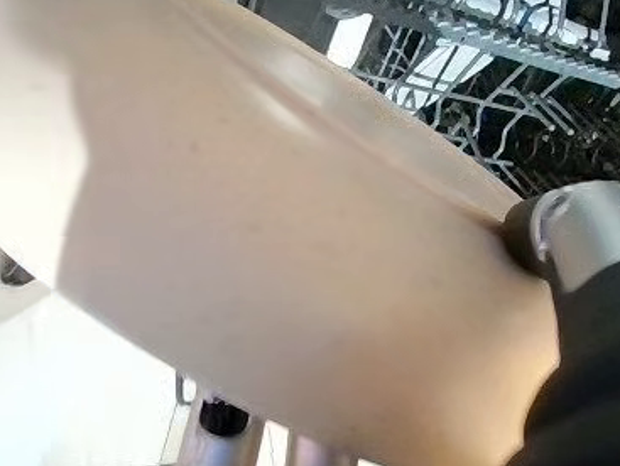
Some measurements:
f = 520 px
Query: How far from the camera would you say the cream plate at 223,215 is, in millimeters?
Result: Looks like 80 mm.
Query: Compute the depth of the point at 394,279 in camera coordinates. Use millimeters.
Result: It's 83 mm away.
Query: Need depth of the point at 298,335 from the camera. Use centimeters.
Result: Around 8.1 cm.
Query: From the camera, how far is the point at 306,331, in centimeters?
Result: Roughly 8.1 cm.
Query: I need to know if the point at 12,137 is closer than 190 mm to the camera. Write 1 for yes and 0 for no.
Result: 1
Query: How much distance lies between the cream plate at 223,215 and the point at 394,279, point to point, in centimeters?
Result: About 2.9 cm apart.
